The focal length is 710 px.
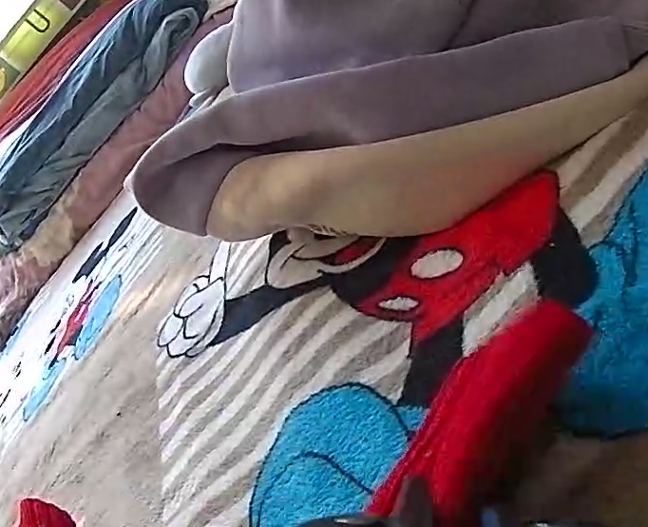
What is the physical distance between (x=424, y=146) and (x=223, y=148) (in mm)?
122

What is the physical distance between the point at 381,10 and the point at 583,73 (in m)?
0.080

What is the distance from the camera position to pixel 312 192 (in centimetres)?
29.6

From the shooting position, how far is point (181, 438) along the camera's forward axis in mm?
325

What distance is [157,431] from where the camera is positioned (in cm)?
35.5

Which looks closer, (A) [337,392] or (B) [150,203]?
(A) [337,392]

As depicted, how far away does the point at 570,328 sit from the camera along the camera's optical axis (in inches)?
5.62

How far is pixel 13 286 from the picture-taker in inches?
48.08

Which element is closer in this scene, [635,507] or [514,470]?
[635,507]

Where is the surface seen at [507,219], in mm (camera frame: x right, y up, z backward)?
(62, 16, -236)

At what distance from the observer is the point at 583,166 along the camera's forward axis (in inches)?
8.58

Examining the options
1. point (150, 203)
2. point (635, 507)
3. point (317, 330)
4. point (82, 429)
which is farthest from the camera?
point (82, 429)

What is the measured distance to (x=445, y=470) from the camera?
0.416 ft

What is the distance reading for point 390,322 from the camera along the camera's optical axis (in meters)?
0.252

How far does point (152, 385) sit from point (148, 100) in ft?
2.897

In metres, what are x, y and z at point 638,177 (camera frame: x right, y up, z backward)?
(0.092, 0.027, -0.194)

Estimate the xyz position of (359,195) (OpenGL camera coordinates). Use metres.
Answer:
(0.014, 0.027, -0.279)

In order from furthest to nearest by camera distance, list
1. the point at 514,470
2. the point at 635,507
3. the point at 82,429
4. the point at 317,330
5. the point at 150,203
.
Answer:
the point at 82,429
the point at 150,203
the point at 317,330
the point at 514,470
the point at 635,507

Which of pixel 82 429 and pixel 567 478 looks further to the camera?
pixel 82 429

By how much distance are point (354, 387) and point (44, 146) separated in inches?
44.43

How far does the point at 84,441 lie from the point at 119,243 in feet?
1.323

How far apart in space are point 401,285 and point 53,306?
31.35 inches

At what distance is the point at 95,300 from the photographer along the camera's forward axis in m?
0.702
